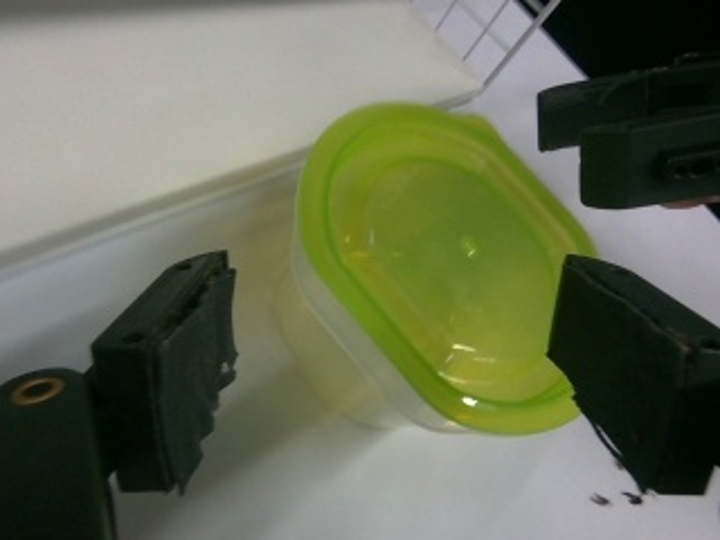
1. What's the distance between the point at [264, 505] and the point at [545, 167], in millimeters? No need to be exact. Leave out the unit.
261
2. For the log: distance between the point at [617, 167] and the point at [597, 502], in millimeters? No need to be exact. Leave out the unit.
136
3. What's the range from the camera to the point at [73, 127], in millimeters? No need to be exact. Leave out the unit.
152
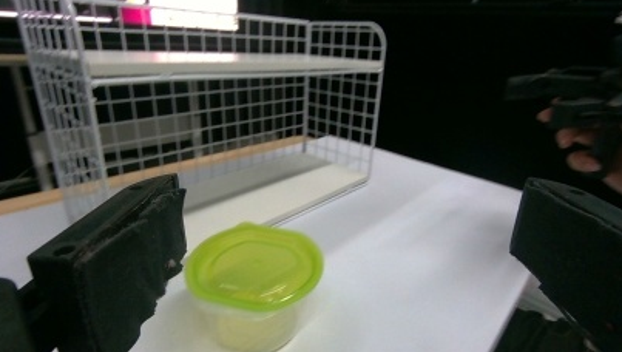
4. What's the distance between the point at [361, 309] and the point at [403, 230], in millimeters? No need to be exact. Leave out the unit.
161
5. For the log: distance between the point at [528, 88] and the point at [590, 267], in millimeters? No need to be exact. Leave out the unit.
363
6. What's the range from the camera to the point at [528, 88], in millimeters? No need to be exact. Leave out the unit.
365
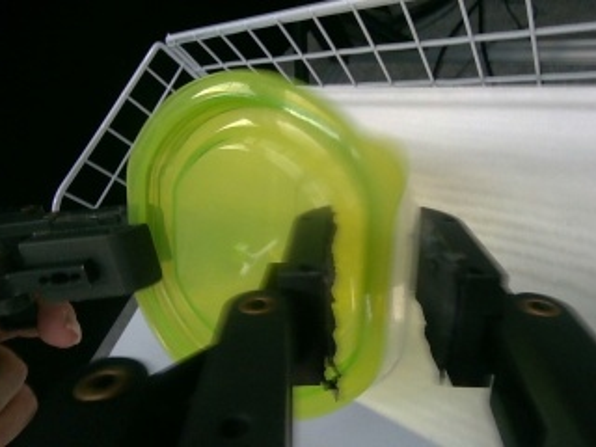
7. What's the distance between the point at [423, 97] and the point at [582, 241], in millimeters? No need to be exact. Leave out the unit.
106
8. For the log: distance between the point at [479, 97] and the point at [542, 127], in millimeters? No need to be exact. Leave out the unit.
35
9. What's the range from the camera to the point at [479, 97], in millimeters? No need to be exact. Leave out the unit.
185
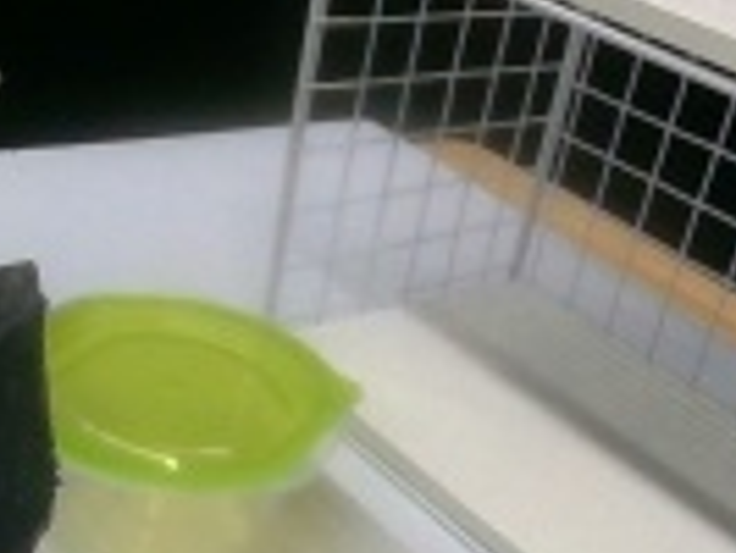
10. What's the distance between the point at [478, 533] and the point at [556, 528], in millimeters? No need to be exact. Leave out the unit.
27
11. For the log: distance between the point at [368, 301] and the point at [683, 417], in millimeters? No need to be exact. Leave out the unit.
157
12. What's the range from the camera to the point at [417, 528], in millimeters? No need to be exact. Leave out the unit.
432
